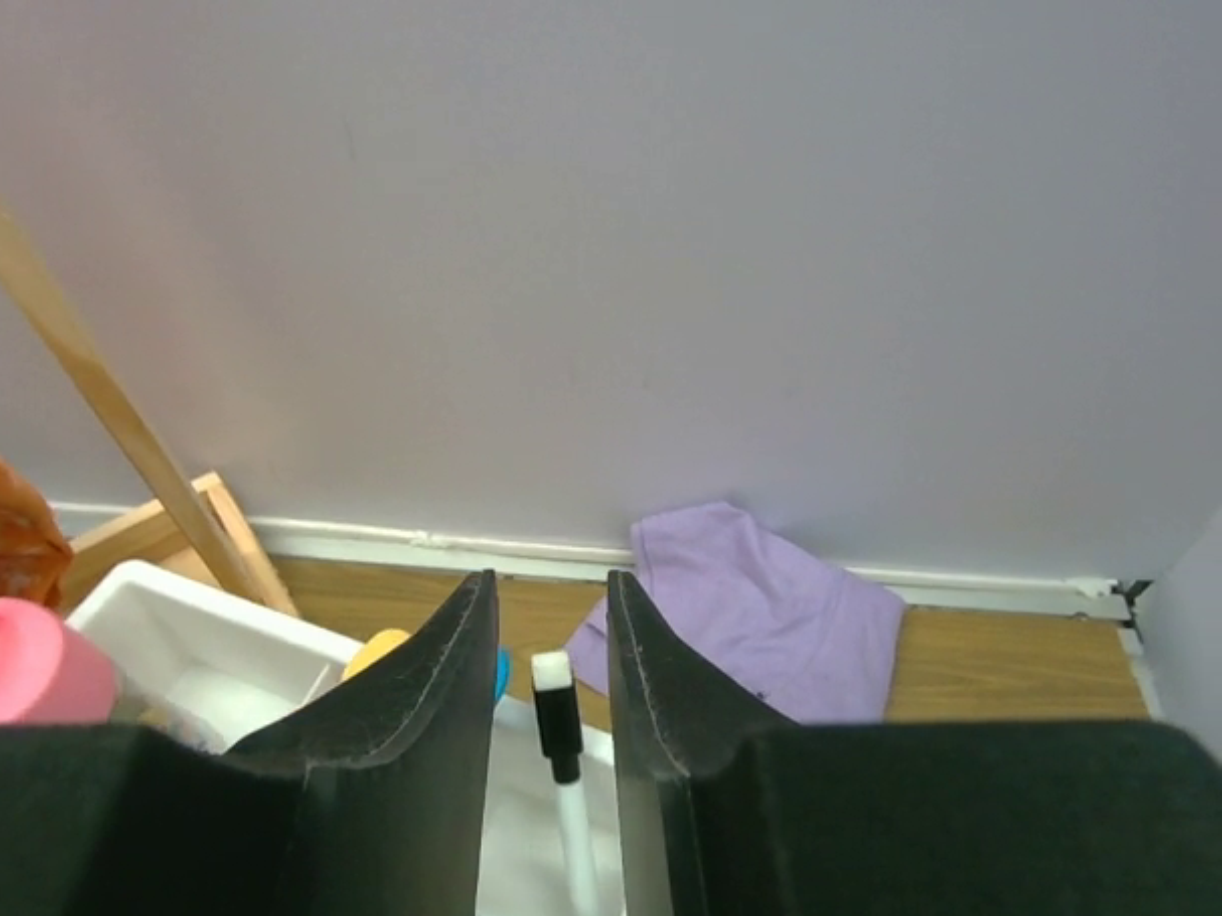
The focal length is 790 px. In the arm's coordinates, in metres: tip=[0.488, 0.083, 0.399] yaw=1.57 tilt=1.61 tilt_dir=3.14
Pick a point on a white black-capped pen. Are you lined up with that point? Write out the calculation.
White black-capped pen: pixel (560, 745)
Going straight down, the gripper lands at: (579, 834)
Offset right in the picture ≈ -0.005 m
Offset up in the picture ≈ 0.017 m
Picture right, in the arm's axes = (cos(yaw), sin(yaw)) = (cos(1.57), sin(1.57)) = (0.001, 1.000)
Picture up, in the arm's axes = (-sin(yaw), cos(yaw)) = (-1.000, 0.001)
Move = offset right × picture right + offset up × picture up = -0.005 × (0.001, 1.000) + 0.017 × (-1.000, 0.001) = (-0.017, -0.005) m
New position = tip + move = (0.488, 0.083) + (-0.017, -0.005) = (0.471, 0.078) m
Distance to move = √((-0.017)² + (-0.005)²) = 0.018 m
Lined up (within 0.02 m)? 0.018 < 0.02, so yes
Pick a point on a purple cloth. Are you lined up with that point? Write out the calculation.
Purple cloth: pixel (759, 604)
Going straight down, the gripper lands at: (579, 834)
Offset right in the picture ≈ 0.115 m
Offset up in the picture ≈ 0.218 m
Picture right, in the arm's axes = (cos(yaw), sin(yaw)) = (cos(1.57), sin(1.57)) = (0.001, 1.000)
Picture up, in the arm's axes = (-sin(yaw), cos(yaw)) = (-1.000, 0.001)
Move = offset right × picture right + offset up × picture up = 0.115 × (0.001, 1.000) + 0.218 × (-1.000, 0.001) = (-0.218, 0.115) m
New position = tip + move = (0.488, 0.083) + (-0.218, 0.115) = (0.270, 0.198) m
Distance to move = √((-0.218)² + 0.115²) = 0.246 m
Lined up (within 0.02 m)? 0.246 ≥ 0.02, so no
